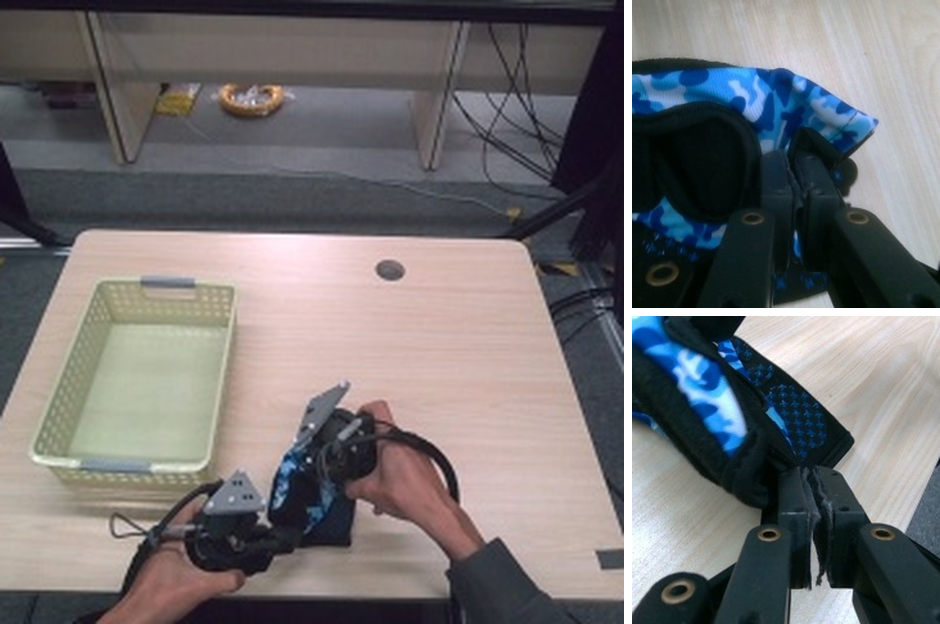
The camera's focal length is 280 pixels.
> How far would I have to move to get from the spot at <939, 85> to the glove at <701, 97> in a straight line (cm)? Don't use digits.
sixteen centimetres
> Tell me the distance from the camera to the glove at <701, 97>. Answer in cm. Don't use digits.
seven centimetres
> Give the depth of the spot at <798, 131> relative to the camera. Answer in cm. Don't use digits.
ten centimetres
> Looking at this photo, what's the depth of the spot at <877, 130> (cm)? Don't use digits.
seventeen centimetres
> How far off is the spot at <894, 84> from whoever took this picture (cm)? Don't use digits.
seventeen centimetres
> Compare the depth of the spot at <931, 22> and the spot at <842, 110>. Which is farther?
the spot at <931, 22>
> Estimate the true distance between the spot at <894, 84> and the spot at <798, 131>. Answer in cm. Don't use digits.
ten centimetres
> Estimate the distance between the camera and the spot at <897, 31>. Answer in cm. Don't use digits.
eighteen centimetres
